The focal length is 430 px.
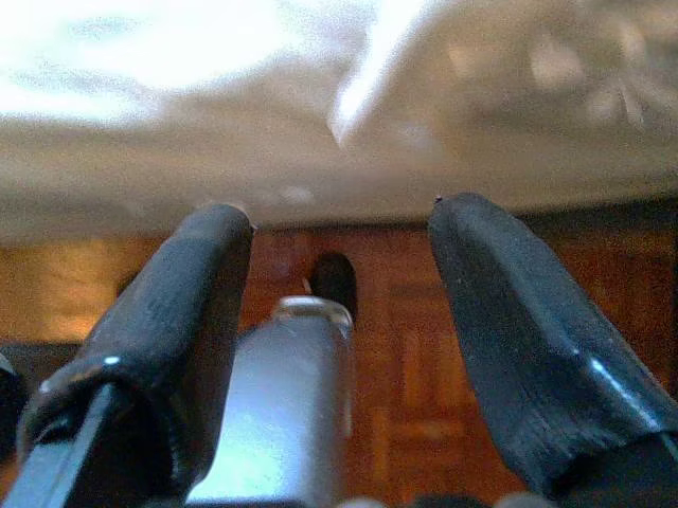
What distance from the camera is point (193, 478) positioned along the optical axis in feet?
0.212

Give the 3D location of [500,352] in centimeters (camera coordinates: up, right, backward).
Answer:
(-1.7, 2.6, -6.7)

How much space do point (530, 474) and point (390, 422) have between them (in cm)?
68.3

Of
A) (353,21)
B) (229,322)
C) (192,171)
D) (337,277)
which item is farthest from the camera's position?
(337,277)

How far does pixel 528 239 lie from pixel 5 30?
21.4 cm

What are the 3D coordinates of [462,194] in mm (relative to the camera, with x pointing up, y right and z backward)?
(12, 27, -93)

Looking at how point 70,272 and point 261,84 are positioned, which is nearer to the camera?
point 261,84

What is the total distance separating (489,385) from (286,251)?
1.953 ft

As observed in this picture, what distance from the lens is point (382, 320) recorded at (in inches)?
26.69

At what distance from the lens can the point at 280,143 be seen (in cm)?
20.3

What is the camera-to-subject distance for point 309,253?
65.9 centimetres

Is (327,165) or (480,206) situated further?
(327,165)

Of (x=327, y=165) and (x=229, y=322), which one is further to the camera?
(x=327, y=165)

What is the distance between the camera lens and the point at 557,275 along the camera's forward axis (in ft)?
0.212

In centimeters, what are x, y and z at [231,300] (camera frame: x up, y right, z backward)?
(-0.9, -2.0, -7.7)

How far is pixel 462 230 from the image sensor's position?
0.082 m

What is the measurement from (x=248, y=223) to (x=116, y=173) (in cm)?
15.2

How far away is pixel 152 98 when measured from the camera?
0.596ft

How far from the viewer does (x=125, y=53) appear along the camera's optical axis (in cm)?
17.5

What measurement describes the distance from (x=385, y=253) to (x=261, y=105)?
1.632 feet

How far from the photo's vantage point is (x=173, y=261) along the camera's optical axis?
0.067 meters

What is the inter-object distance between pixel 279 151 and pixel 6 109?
11.7 cm

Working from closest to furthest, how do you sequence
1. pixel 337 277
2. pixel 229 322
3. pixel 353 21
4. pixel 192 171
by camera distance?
pixel 229 322, pixel 353 21, pixel 192 171, pixel 337 277
